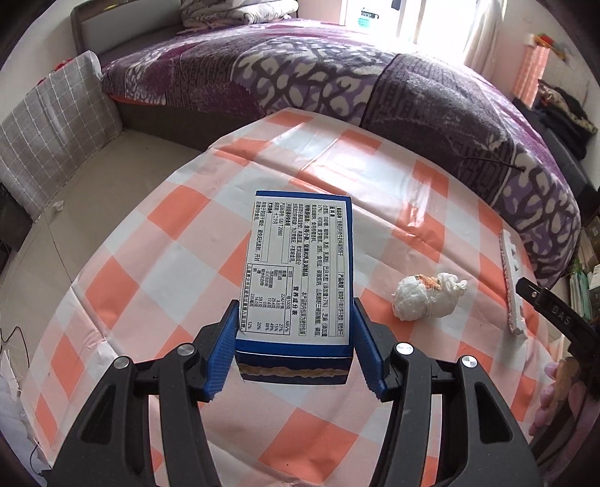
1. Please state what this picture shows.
The picture shows a gripper around a printed box above a checked cloth, with a crumpled white item nearby and a bed in the background.
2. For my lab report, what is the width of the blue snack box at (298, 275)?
54 mm
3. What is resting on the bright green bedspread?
The bedspread is not green; it is patterned mainly in purple.
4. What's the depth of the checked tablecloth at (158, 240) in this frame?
198 mm
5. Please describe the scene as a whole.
The view is of an indoor room with a bed beneath a bright window and a table covered in an orange and white checked cloth in front of it. Two black gripper arms with blue tips reach in from the bottom on either side of a box bearing dense printed text. A hand is partly visible at the right edge, near a dark strap or handle with white lettering.
